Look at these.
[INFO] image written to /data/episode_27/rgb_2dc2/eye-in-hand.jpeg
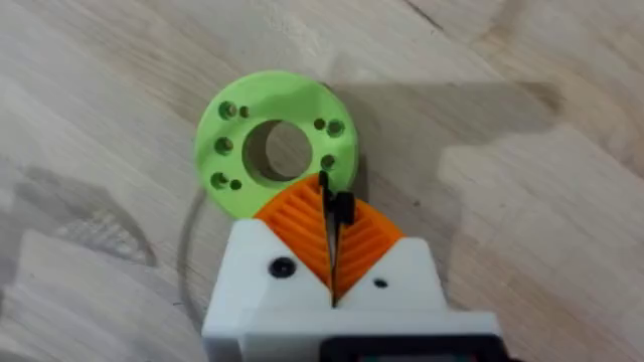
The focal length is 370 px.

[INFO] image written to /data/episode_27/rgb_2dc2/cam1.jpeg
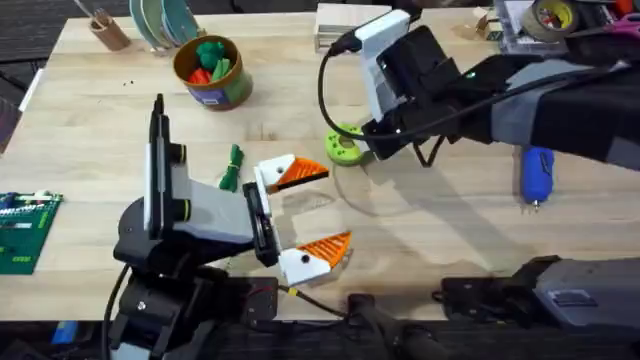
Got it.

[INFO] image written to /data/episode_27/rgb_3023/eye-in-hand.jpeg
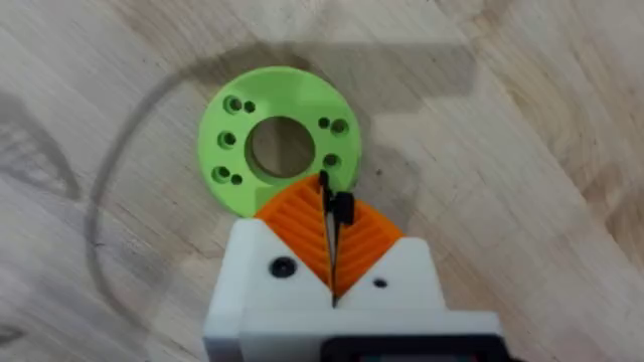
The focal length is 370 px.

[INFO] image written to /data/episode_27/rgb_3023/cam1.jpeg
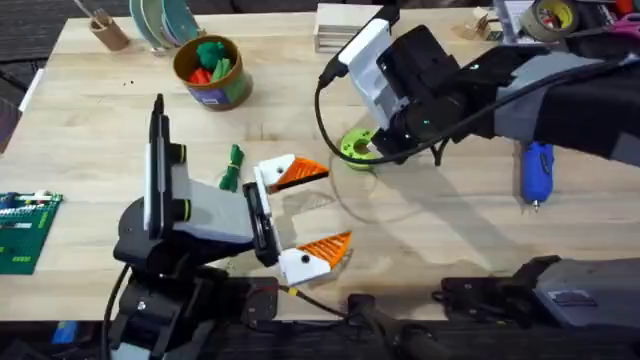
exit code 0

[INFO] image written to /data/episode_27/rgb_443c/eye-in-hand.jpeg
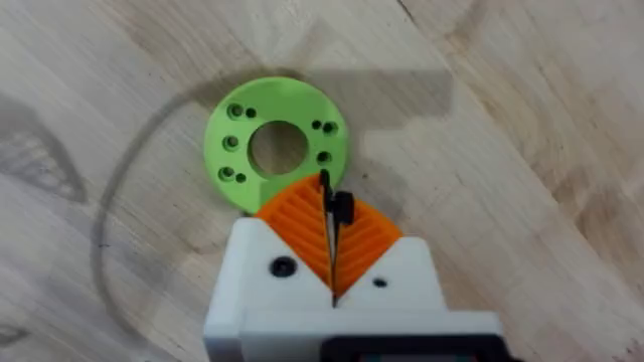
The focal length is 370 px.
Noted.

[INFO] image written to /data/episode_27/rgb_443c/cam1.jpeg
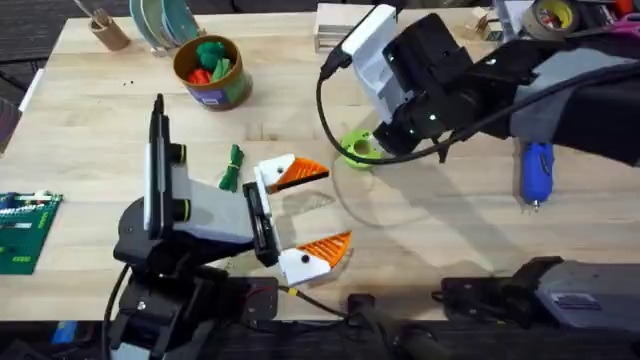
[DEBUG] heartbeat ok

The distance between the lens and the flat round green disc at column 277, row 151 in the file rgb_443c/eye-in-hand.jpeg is 24 cm.
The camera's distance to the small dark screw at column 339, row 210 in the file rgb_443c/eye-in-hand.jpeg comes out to 18 cm.
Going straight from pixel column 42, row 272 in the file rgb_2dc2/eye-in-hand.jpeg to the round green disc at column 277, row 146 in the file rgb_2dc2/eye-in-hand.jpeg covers 19 cm.
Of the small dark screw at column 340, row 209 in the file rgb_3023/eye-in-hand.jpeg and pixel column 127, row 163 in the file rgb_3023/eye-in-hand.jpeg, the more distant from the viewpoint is pixel column 127, row 163 in the file rgb_3023/eye-in-hand.jpeg.
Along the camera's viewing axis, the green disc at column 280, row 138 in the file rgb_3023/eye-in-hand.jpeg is 22 cm out.
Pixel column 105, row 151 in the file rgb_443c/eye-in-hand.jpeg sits 23 cm from the camera.
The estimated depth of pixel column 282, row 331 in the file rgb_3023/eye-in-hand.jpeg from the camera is 11 cm.
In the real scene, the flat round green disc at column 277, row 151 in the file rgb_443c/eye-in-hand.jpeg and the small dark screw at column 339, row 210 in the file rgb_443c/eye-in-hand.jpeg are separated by 8 cm, point to point.
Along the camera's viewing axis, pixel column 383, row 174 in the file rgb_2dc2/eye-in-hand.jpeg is 24 cm out.
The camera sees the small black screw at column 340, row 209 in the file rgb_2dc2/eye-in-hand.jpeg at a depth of 18 cm.
